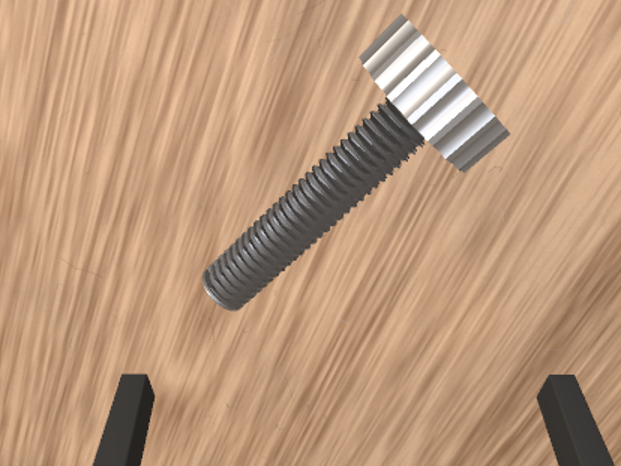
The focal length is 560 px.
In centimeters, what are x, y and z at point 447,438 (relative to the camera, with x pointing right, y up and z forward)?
(6.1, -9.1, 24.8)

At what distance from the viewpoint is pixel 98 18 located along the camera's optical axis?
19.8 centimetres

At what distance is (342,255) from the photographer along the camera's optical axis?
0.724ft

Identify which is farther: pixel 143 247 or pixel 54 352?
pixel 54 352

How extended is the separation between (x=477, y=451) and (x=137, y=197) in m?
0.183

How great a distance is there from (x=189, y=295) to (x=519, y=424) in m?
0.151

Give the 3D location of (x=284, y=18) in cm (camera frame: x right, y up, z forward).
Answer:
(-0.9, 7.2, 19.1)

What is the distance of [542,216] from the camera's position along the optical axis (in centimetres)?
20.6

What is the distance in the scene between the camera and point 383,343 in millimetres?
234

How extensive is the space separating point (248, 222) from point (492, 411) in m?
0.132

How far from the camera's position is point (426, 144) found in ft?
0.659

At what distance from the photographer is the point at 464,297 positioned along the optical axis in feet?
0.727

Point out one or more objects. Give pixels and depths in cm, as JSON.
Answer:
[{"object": "bolt", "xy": [362, 159], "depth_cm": 17.3}]

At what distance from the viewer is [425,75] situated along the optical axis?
14.9 cm

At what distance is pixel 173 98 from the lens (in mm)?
205

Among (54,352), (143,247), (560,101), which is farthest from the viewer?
(54,352)

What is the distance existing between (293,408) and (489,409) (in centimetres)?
8.5
